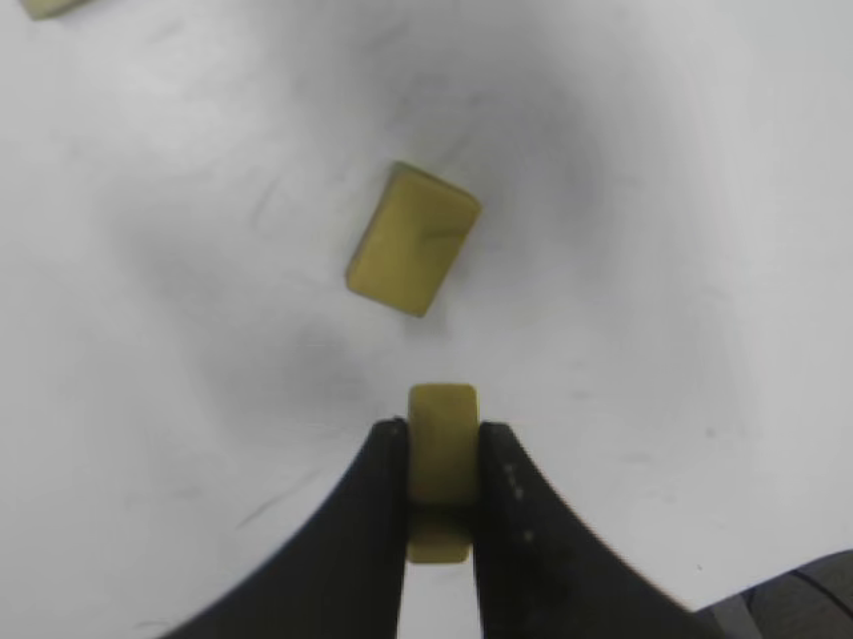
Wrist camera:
Q1. Roughly how long would you say the small yellow block located at (413, 240) is? Answer in a sentence.
A1. It's 3.1 cm long.

Q2. What's the depth to the small yellow block located at (413, 240)? Answer in a sentence.
A2. It's 14.9 cm away.

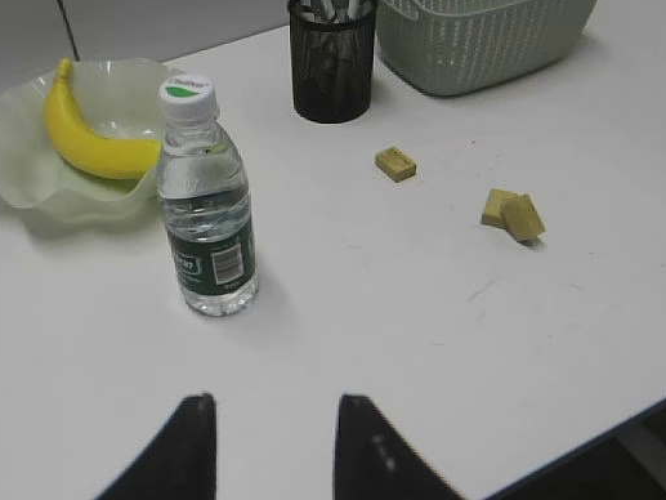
Q3. What's the depth to the banana? Answer in a sentence.
A3. It's 53.2 cm away.

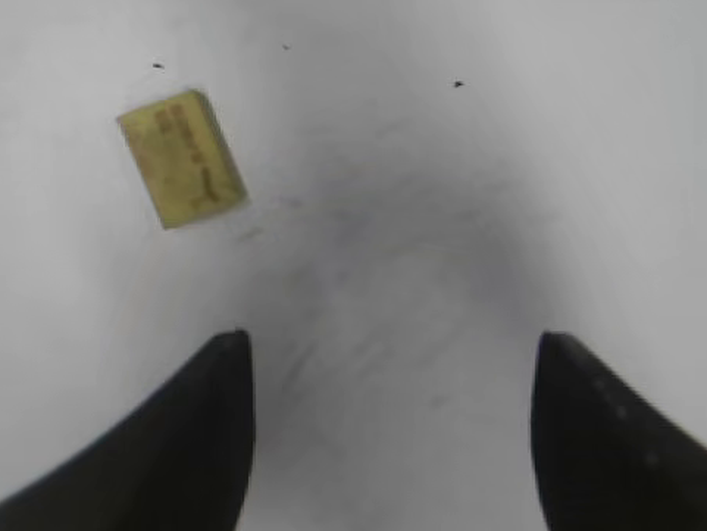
Q4. What's the depth to the small yellow block? Answer in a sentence.
A4. It's 18.4 cm away.

